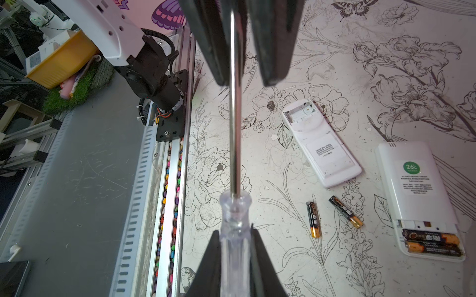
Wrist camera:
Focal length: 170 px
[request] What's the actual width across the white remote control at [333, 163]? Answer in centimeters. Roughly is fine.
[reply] 6 centimetres.
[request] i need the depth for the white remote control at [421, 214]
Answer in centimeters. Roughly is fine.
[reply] 19 centimetres.
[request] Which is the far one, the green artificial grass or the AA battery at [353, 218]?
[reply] The green artificial grass.
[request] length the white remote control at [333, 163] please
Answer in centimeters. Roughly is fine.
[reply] 14 centimetres.
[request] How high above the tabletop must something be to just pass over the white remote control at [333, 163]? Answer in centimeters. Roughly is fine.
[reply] 2 centimetres.
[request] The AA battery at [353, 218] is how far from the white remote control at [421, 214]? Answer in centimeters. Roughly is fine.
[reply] 7 centimetres.
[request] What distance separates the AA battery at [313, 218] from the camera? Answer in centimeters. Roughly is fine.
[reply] 23 centimetres.
